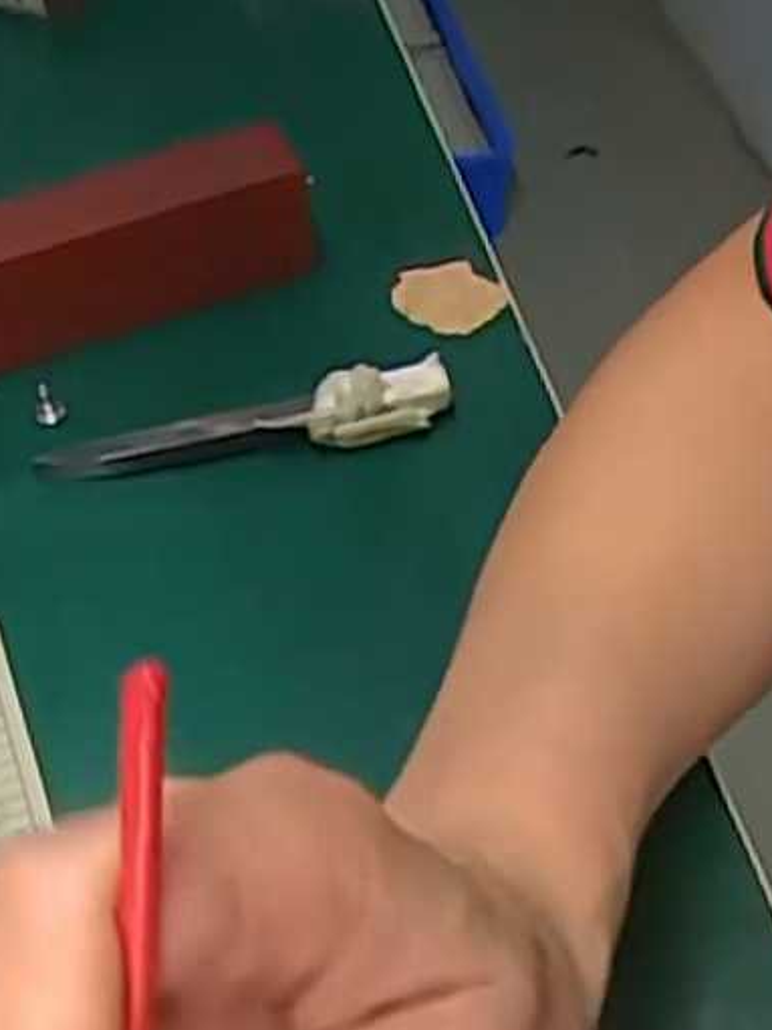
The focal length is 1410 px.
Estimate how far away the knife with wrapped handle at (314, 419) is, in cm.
36.9
